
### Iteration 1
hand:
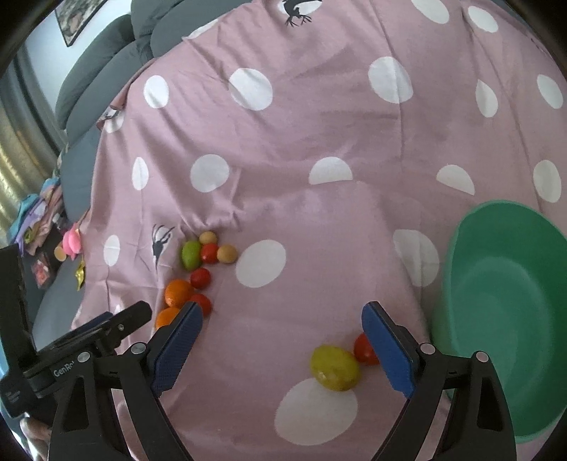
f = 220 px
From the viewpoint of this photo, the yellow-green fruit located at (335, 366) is 149 mm away.
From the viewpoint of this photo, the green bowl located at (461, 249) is 143 mm away.
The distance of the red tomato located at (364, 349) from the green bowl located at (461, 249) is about 120 mm.
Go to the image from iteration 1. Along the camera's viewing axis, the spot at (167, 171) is 325 mm out.
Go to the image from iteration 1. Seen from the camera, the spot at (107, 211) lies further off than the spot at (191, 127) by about 79 mm.

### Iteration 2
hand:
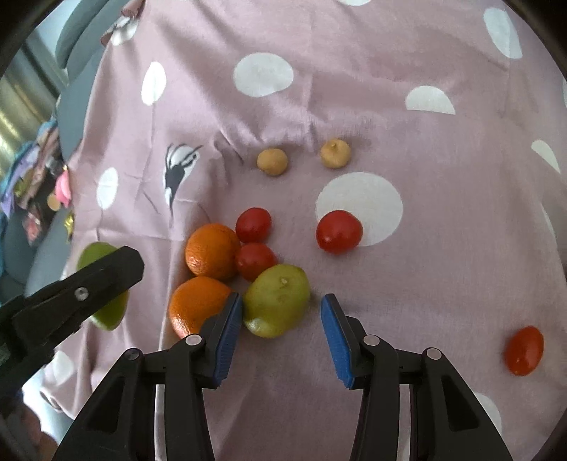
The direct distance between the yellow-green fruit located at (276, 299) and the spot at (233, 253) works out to 53 mm.
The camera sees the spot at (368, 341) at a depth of 76 mm.
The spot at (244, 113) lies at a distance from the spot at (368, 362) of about 221 mm.

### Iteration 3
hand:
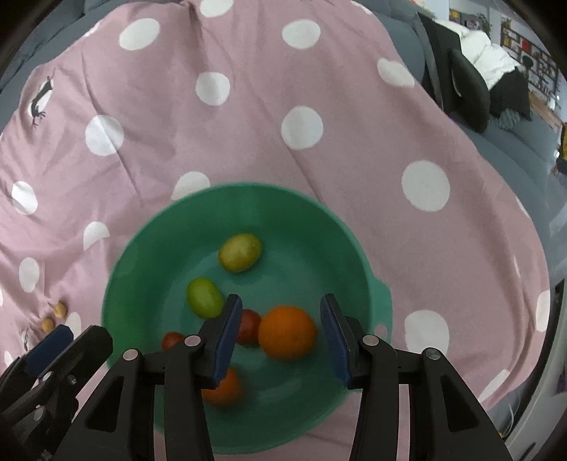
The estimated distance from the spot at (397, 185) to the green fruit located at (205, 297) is 260 mm.
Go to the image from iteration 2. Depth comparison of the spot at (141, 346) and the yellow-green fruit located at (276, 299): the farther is the spot at (141, 346).
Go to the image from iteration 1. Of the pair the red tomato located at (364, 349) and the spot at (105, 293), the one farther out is the spot at (105, 293).
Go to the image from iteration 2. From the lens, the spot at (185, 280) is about 142 mm away.
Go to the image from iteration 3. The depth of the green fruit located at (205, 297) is 181 mm.
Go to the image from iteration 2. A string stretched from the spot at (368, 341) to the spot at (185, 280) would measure 123 mm.
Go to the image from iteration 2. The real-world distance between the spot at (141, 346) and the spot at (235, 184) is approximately 176 mm.
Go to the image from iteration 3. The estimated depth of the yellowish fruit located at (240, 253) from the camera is 204 mm.
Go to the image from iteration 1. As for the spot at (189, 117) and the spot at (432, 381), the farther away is the spot at (189, 117).
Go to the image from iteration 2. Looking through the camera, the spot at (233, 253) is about 142 mm away.
